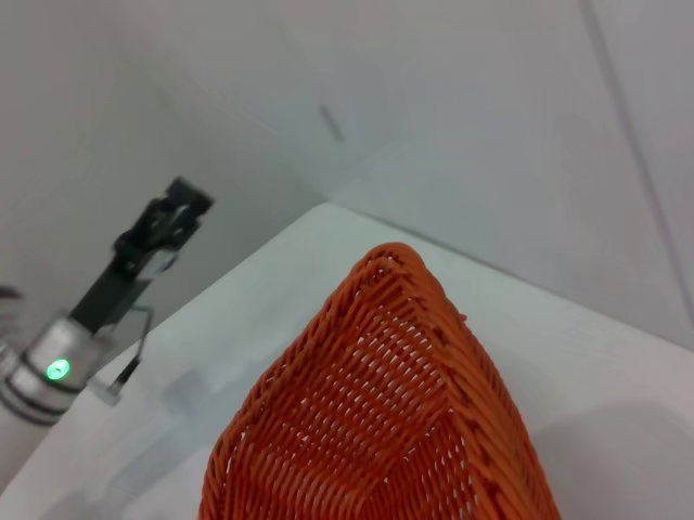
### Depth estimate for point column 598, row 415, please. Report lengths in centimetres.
43.4

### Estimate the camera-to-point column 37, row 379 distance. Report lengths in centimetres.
48.5

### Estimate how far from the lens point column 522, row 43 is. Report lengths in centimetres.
36.0

